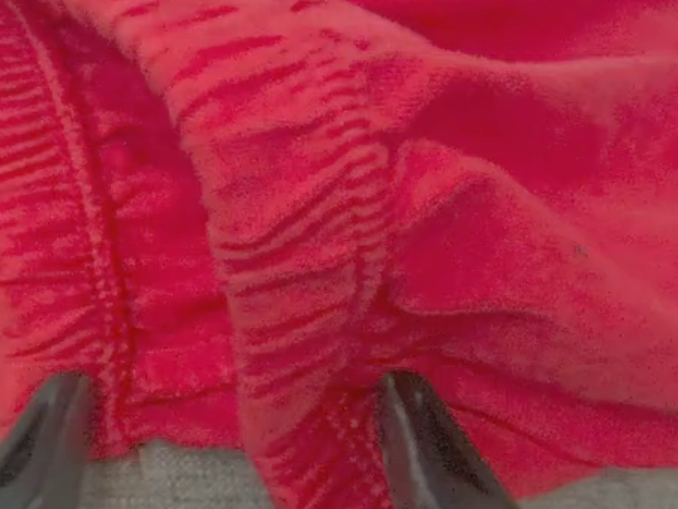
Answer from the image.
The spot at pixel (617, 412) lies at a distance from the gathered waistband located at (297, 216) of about 6.5 cm.
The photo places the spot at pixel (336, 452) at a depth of 9.9 cm.
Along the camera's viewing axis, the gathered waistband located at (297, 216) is 8.1 cm out.
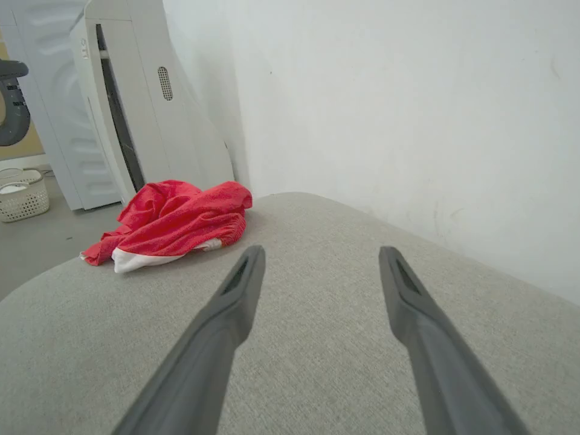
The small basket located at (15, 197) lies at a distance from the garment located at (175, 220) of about 145.0 cm.
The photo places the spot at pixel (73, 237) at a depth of 125.2 cm.
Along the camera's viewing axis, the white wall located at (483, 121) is 40.9 cm out.
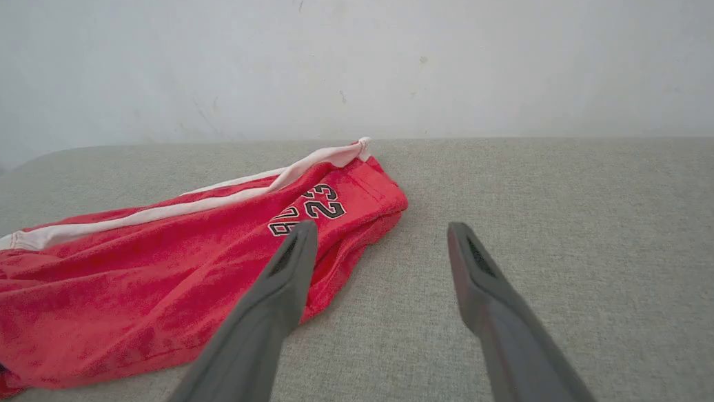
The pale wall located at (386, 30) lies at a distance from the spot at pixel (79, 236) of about 37.7 cm.
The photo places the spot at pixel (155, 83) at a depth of 58.0 cm.
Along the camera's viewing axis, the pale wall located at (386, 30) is 42.2 cm out.
